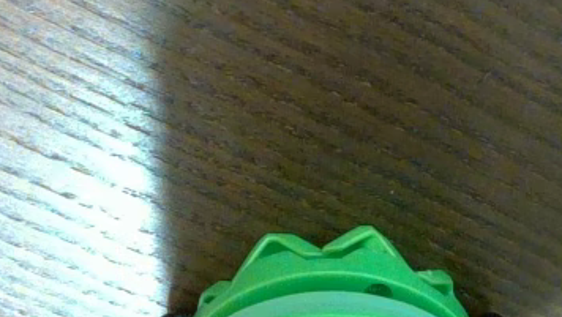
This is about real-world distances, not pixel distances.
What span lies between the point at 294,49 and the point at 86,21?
0.031 meters

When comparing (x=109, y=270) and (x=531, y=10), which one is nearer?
(x=531, y=10)

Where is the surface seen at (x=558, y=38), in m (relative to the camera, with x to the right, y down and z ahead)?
(0.042, -0.018, 0.074)

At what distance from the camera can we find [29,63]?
0.265 ft

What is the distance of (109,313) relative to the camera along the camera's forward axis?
97mm

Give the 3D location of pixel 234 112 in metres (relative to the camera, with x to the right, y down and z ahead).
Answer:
(-0.007, -0.007, 0.081)

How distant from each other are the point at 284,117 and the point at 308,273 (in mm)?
24

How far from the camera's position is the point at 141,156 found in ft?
0.280

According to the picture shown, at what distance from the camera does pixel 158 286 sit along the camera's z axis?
9.4cm

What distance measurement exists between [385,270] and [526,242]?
2.9cm

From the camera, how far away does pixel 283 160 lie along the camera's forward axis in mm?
84

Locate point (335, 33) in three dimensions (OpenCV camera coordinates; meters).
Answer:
(0.008, -0.018, 0.076)

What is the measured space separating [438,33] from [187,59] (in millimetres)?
38

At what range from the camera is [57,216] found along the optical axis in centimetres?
9.0

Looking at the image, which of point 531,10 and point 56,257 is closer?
point 531,10

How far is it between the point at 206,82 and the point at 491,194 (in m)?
0.050

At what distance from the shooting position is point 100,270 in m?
0.094

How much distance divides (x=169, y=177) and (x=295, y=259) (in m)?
0.025

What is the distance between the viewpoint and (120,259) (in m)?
0.093

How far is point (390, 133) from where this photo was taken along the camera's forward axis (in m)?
0.081
